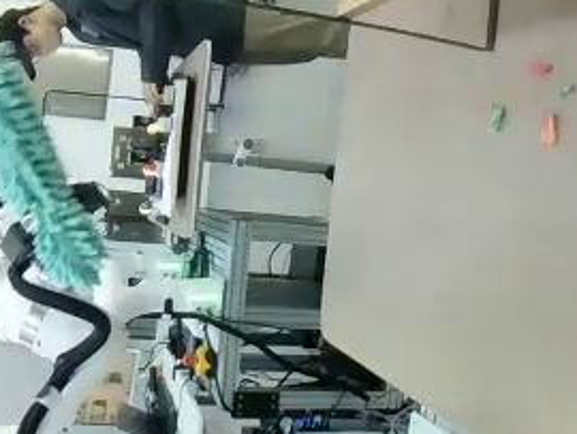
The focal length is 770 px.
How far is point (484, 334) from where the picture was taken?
702 mm

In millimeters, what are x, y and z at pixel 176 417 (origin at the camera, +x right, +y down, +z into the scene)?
(-411, 713, 2689)

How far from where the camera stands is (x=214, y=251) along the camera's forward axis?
2602 millimetres

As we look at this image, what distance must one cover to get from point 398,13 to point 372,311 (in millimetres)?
375

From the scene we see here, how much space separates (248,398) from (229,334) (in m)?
0.284

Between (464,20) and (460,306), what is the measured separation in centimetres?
29.9

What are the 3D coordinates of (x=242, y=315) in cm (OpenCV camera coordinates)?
(-14.7, 30.8, 242.4)

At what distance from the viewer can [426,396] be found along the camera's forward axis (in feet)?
2.610

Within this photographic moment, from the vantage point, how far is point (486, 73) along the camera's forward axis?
2.395 ft

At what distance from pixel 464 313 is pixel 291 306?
1837 millimetres

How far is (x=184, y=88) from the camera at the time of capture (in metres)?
2.217

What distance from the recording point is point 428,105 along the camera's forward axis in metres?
0.850

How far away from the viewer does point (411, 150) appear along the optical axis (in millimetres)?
882

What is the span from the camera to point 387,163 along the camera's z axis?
37.03 inches

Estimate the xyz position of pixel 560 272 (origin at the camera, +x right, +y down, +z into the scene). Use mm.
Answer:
(219, 43, 594)

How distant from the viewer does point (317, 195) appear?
11.613ft
